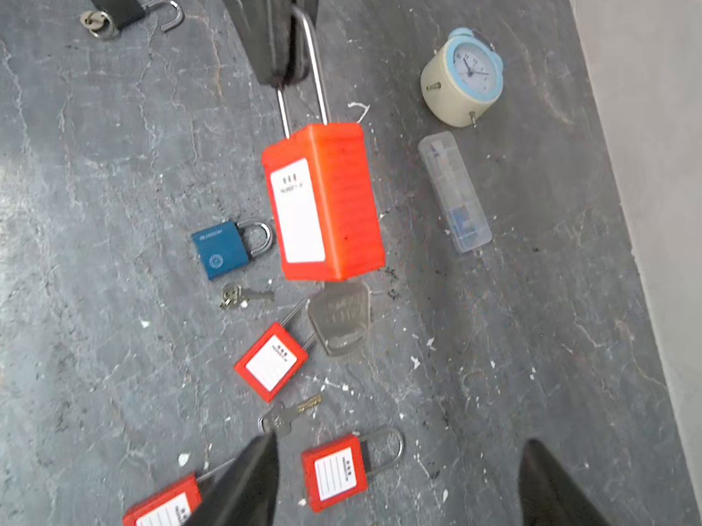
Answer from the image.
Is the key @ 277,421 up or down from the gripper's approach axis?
down

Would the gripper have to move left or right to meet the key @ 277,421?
left

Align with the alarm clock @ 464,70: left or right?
right

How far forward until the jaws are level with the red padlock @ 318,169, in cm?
5.9 cm

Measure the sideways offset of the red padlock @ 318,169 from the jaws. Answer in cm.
left: 2.2 cm

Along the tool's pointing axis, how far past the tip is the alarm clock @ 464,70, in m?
0.426 m

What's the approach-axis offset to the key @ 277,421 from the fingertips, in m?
0.175 m

